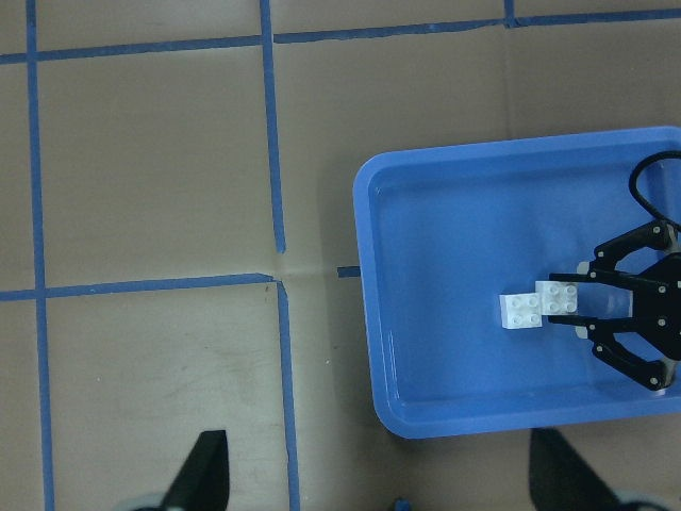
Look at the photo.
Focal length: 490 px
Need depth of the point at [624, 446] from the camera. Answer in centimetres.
48.1
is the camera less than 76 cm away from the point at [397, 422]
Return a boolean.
True
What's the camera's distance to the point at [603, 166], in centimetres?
49.1
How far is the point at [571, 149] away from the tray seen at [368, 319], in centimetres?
24.9
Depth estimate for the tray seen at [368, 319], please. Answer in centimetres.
45.7
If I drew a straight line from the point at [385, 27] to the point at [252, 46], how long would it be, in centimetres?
13.8
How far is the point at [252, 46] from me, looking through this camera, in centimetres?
50.5
